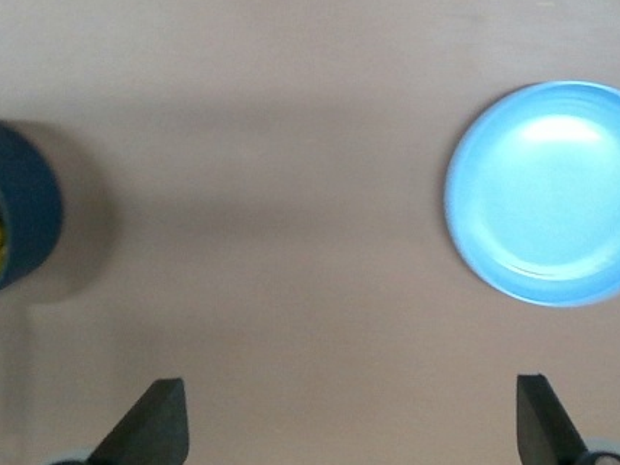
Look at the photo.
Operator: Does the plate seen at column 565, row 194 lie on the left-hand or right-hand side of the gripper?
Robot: right
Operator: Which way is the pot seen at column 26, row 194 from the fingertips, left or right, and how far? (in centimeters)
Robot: left by 28.8 cm
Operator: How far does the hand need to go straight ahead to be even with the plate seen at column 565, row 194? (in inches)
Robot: 13.1 in
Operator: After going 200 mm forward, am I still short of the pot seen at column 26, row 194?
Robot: yes
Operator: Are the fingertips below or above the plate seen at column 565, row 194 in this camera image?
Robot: below
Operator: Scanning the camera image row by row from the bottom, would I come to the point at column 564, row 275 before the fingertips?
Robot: no
